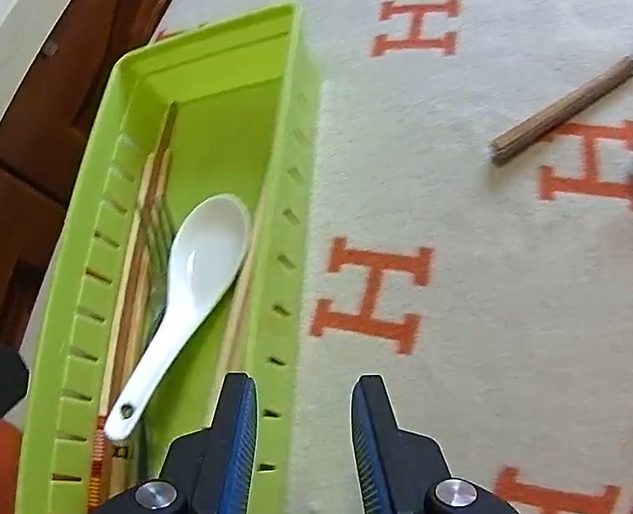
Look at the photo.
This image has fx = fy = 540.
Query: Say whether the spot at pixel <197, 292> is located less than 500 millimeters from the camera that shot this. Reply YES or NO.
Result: YES
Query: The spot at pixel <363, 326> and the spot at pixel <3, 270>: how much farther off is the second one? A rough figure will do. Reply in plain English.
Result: It's 116 millimeters farther away.
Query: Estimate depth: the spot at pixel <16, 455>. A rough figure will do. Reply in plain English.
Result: The depth is 265 millimeters.
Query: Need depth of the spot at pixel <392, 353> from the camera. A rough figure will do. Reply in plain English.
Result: Approximately 208 millimeters.
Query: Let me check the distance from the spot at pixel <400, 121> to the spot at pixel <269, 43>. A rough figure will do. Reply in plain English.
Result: It's about 82 millimeters.
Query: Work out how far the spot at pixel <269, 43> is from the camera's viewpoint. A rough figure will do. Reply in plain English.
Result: The camera is 264 millimeters from the spot at pixel <269, 43>.
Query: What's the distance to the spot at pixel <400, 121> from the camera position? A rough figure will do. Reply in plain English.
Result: I'd say 248 millimeters.
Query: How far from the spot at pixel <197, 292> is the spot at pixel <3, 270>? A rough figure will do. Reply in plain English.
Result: Estimated: 192 millimeters.
